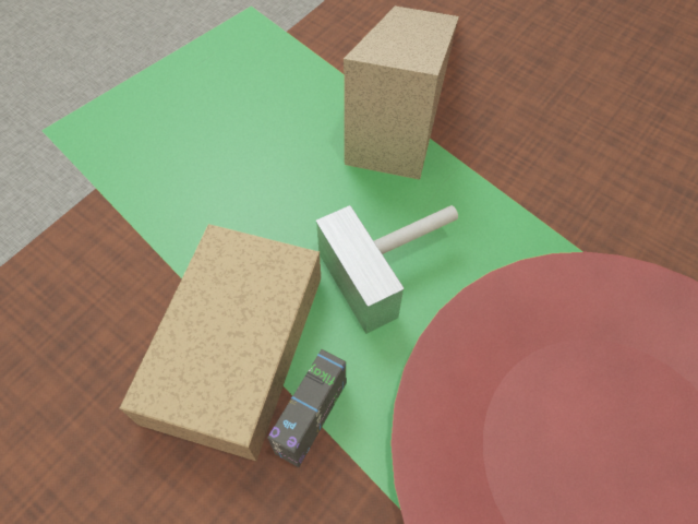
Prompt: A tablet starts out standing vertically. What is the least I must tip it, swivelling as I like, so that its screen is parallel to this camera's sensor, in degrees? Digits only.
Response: 60

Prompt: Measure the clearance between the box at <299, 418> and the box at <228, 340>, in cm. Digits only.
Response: 1

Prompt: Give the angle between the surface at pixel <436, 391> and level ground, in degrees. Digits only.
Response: 20

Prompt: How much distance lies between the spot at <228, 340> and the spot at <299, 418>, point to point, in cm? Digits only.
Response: 6

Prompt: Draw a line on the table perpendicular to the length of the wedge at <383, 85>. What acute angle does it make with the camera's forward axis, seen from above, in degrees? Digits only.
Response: 76

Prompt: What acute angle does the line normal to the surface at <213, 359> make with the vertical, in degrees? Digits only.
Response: 0

